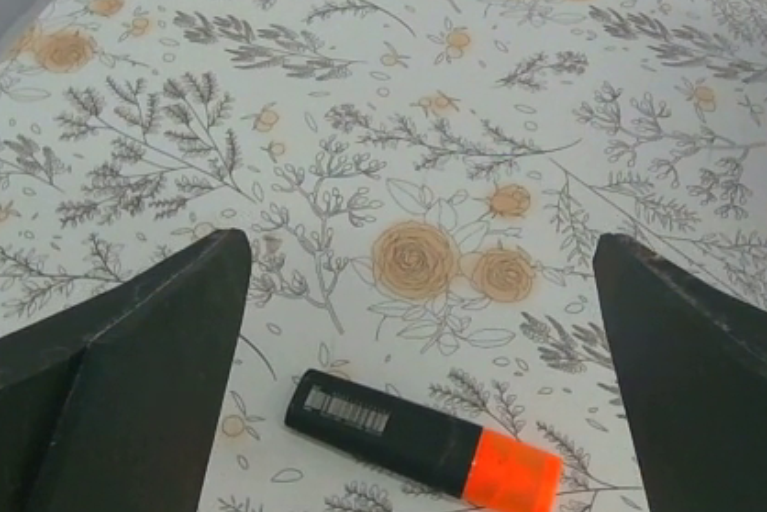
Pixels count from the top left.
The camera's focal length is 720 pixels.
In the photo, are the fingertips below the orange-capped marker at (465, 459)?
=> no
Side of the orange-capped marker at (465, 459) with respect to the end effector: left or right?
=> right
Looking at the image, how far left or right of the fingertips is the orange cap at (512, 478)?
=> right 33 millimetres
